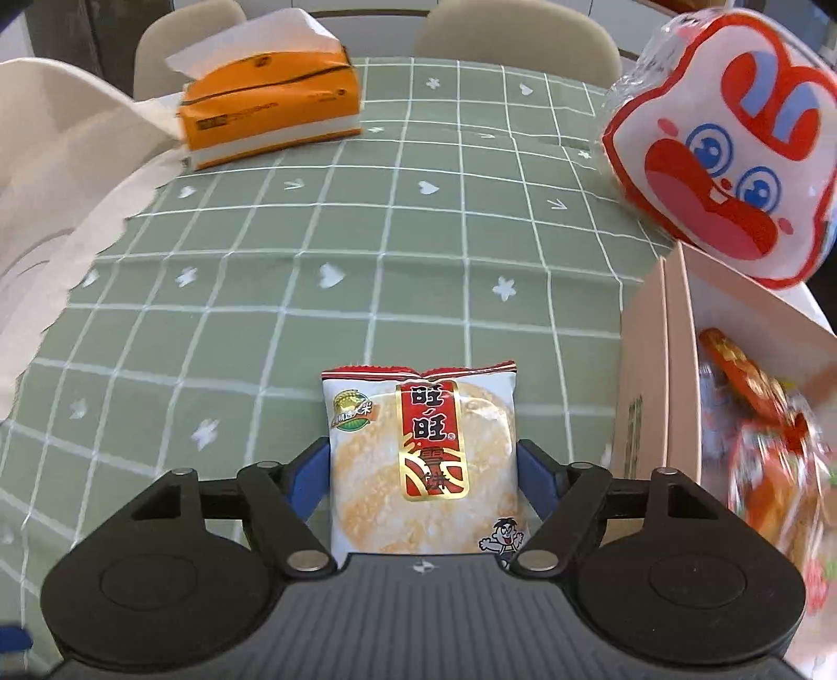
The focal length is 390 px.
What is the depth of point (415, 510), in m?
0.117
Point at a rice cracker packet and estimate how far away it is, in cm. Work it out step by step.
Position in the image: (422, 447)
Endpoints: (331, 470), (515, 460)
Span in the image = sqrt((515 - 331)**2 + (470 - 460)**2) = 184 px
Real span ~ 6.1 cm
Depth = focal length * real span / span in the image = 390 * 6.1 / 184 = 12.9 cm
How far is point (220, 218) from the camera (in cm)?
24.5
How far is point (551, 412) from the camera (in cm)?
18.3
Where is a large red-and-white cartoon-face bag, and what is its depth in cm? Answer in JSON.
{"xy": [725, 149], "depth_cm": 18.1}
